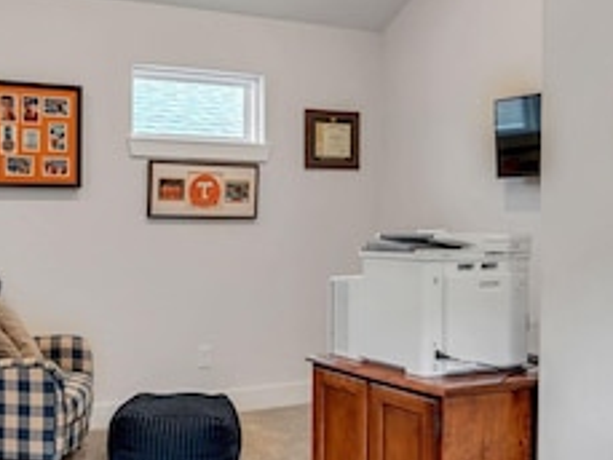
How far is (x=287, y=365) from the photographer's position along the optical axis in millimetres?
5124

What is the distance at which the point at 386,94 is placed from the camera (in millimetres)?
5469

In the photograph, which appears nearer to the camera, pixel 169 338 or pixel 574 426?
pixel 574 426

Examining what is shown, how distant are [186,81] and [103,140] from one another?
0.69m

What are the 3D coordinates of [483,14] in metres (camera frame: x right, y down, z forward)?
(0.96, -1.22, 4.83)

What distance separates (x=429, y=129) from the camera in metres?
5.14

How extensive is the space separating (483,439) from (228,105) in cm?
315

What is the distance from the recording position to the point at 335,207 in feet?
17.4

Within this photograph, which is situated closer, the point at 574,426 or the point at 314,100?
the point at 574,426

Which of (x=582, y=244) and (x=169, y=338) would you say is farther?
(x=169, y=338)

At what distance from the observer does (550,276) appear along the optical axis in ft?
7.43

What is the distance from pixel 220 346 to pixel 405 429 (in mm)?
2681

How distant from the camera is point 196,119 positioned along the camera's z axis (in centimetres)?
479

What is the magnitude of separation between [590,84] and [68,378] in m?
2.50

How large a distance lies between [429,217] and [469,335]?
279 centimetres

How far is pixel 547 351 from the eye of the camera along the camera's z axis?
7.48 ft

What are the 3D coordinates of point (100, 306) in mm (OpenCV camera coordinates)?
(-1174, 434, 4362)

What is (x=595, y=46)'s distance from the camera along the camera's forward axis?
216 cm

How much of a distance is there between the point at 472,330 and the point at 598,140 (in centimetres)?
60

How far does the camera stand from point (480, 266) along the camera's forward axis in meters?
2.43

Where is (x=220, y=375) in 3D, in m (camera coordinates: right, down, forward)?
(-0.54, 0.89, 4.83)
